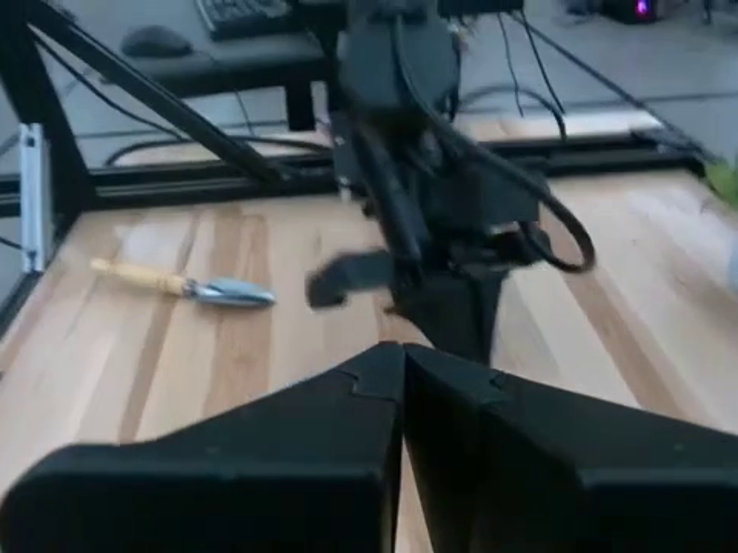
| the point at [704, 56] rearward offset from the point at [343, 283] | 3449 millimeters |
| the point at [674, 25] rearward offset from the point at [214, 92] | 3520 millimeters |
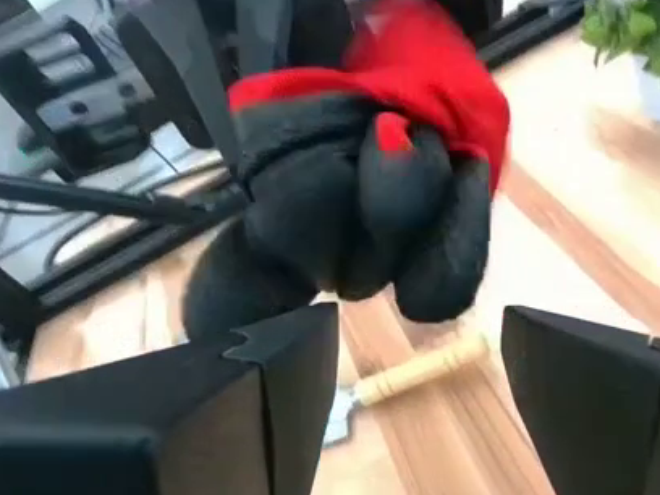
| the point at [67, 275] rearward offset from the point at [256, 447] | 585 millimeters |
